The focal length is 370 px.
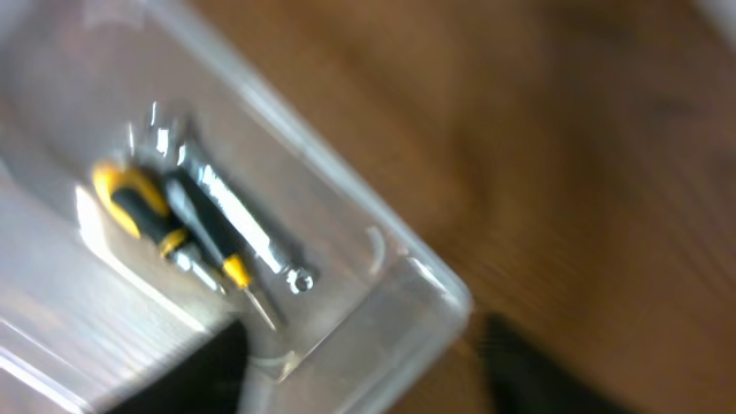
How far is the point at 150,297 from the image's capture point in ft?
0.939

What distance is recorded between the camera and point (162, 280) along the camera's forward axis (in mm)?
285

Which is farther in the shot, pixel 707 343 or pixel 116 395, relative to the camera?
pixel 707 343

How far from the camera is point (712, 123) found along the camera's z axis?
31.9 centimetres

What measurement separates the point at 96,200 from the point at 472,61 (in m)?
0.300

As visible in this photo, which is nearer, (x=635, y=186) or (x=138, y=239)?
(x=138, y=239)

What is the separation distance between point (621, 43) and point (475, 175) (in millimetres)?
159

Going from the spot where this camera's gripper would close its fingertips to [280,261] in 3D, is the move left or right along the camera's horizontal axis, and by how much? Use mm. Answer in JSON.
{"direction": "left", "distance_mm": 66}

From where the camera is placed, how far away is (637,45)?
0.301 meters

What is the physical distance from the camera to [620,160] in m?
0.315

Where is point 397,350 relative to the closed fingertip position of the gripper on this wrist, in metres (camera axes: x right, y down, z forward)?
(0.028, 0.089, 0.223)

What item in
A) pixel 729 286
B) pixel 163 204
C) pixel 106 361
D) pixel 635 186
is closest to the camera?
pixel 163 204

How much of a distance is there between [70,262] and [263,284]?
142 millimetres

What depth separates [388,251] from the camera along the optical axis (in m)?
0.302

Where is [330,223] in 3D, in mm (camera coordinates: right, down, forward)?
(-27, 14, 291)

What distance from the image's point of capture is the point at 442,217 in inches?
12.00

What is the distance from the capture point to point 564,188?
0.313m

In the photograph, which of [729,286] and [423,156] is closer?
[423,156]

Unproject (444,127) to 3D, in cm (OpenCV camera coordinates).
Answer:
(6.3, -6.1, 29.3)

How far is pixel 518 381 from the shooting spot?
0.244ft

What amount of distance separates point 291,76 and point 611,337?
36.2 centimetres

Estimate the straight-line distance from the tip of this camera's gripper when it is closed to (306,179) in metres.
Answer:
0.202

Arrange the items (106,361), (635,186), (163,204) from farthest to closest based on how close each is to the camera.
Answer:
(635,186) > (106,361) > (163,204)

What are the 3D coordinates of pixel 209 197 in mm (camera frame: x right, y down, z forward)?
(-113, -6, 272)

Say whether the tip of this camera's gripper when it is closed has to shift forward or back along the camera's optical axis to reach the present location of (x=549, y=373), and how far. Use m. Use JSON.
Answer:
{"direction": "back", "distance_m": 0.029}

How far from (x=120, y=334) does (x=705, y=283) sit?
51.2 centimetres

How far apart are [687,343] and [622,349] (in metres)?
0.067
